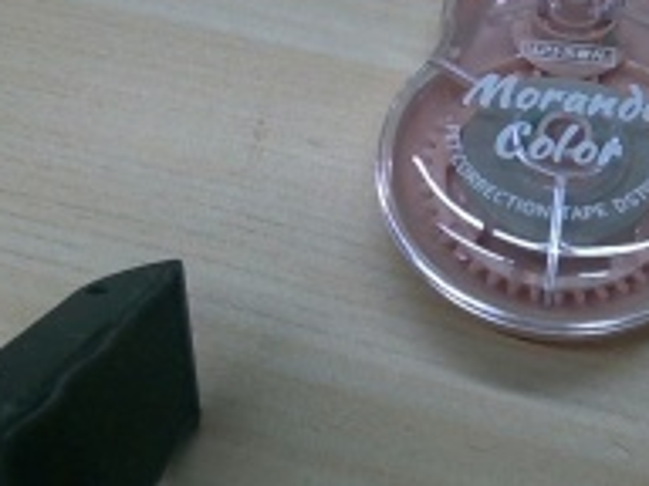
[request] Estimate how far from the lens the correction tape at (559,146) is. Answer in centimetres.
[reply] about 9.8 centimetres
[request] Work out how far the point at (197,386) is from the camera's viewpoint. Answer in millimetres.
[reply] about 102 millimetres
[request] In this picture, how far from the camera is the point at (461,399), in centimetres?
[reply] about 10.2 centimetres
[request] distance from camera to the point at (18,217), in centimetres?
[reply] about 12.8 centimetres
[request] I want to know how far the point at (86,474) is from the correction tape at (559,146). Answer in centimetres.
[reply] about 6.9 centimetres
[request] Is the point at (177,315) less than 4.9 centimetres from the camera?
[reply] no
